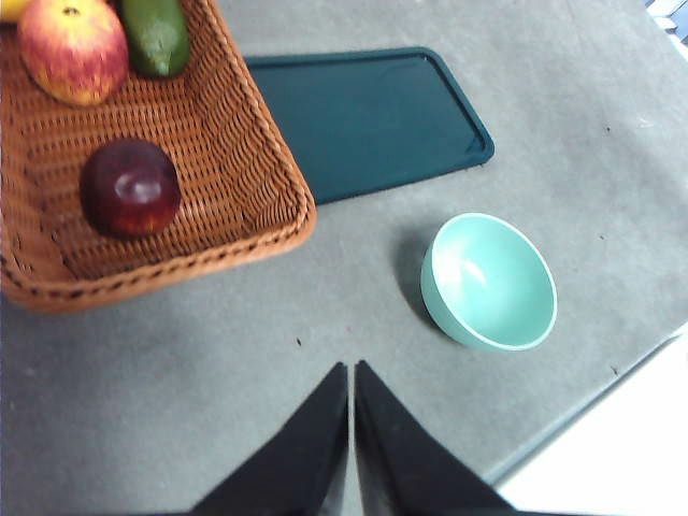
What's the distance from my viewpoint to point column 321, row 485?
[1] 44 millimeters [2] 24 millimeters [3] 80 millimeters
[3]
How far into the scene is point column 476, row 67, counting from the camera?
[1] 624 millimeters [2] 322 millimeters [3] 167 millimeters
[1]
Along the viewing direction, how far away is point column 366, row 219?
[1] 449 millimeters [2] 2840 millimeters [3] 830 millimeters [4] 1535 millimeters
[1]
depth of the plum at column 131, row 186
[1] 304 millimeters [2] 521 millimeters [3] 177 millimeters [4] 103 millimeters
[1]
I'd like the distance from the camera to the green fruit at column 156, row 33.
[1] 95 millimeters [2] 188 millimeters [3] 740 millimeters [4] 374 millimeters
[4]
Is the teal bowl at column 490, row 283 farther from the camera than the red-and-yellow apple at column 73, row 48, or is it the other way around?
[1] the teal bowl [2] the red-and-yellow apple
[1]
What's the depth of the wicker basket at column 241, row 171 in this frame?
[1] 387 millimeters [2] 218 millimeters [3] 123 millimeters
[1]
